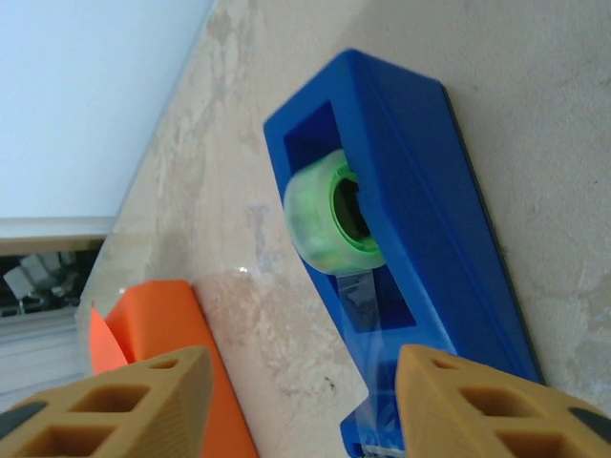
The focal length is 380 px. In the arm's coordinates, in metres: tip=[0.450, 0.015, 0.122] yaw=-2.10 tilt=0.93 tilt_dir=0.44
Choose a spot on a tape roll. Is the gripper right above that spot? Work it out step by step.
Tape roll: pixel (334, 224)
Going straight down, the gripper lands at: (422, 325)
Offset right in the image ≈ -0.019 m
Offset up in the image ≈ 0.035 m
Image right, in the arm's axes = (cos(yaw), sin(yaw)) = (cos(-2.10), sin(-2.10)) = (-0.505, -0.863)
Image up, in the arm's axes = (-sin(yaw), cos(yaw)) = (0.863, -0.505)
Move = offset right * image right + offset up * image up = -0.019 * (-0.505, -0.863) + 0.035 * (0.863, -0.505) = (0.040, -0.001) m
Target = tip + move = (0.450, 0.015) + (0.040, -0.001) = (0.490, 0.014) m
Distance to move = sqrt(0.040^2 + (-0.001)^2) = 0.040 m
Lined up (within 0.02 m)? 0.040 >= 0.02, so no
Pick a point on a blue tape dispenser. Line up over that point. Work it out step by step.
Blue tape dispenser: pixel (449, 219)
Going straight down, the gripper lands at: (422, 325)
Offset right in the image ≈ 0.002 m
Offset up in the image ≈ 0.037 m
Image right, in the arm's axes = (cos(yaw), sin(yaw)) = (cos(-2.10), sin(-2.10)) = (-0.505, -0.863)
Image up, in the arm's axes = (-sin(yaw), cos(yaw)) = (0.863, -0.505)
Move = offset right * image right + offset up * image up = 0.002 * (-0.505, -0.863) + 0.037 * (0.863, -0.505) = (0.031, -0.020) m
Target = tip + move = (0.450, 0.015) + (0.031, -0.020) = (0.481, -0.005) m
Distance to move = sqrt(0.031^2 + (-0.020)^2) = 0.037 m
Lined up to begin with (within 0.02 m)? 0.037 >= 0.02, so no
